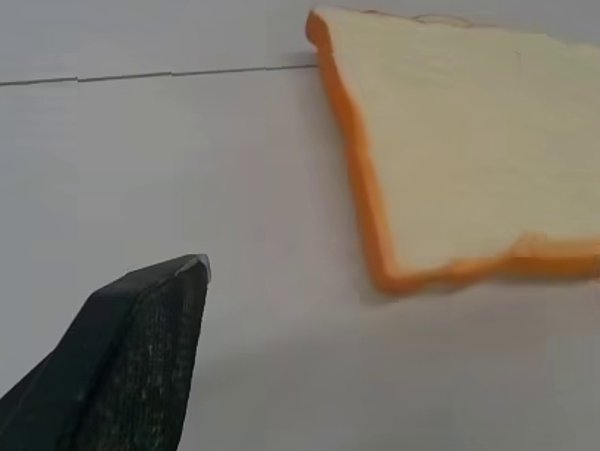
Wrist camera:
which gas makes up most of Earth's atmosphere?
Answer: Nitrogen
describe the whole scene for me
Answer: A slice of bread, possibly a toy one, lies on a pale grey-white surface and runs off the right side of the frame. A dark gripper finger reaches in from the lower left without touching it. A thin dark line crosses the surface near the top left.
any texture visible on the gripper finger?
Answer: Yes, its inner face has a fine, grainy texture with lighter flecks.
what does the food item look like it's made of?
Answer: Probably soft foam, like a toy
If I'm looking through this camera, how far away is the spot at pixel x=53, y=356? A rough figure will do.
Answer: That's 68 mm.
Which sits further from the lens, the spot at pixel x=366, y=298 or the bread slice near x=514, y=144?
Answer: The bread slice near x=514, y=144 is farther.
